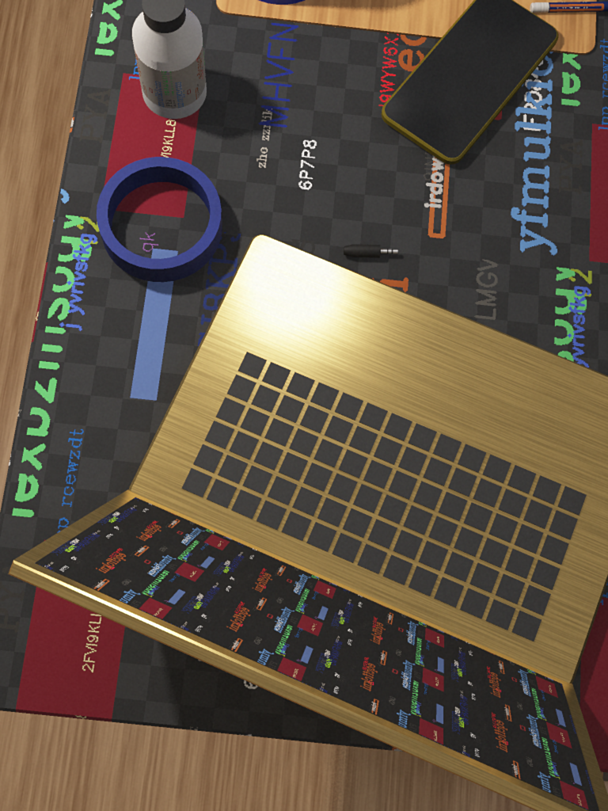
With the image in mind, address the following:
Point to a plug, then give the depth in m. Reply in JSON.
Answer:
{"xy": [366, 250], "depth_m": 0.822}

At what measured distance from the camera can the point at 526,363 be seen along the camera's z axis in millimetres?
798

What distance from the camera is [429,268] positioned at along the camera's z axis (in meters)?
0.830

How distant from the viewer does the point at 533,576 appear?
29.56 inches

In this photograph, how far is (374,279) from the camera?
2.671ft

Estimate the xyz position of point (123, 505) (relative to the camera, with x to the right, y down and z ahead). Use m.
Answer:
(-0.119, 0.066, 0.719)

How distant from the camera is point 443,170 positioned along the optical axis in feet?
2.805

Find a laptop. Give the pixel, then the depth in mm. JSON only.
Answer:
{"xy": [370, 524], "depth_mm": 758}

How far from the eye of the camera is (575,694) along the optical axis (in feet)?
2.337

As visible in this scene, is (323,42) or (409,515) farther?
(323,42)

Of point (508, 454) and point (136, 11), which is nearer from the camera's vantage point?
point (508, 454)

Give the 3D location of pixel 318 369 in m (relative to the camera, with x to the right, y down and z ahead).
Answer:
(0.011, -0.026, 0.790)

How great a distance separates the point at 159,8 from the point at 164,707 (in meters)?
0.482

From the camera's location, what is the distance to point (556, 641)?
0.739 metres

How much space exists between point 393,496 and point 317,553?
6.8 centimetres

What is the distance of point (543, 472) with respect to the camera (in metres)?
0.774

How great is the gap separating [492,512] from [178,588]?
254mm

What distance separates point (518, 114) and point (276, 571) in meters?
0.423
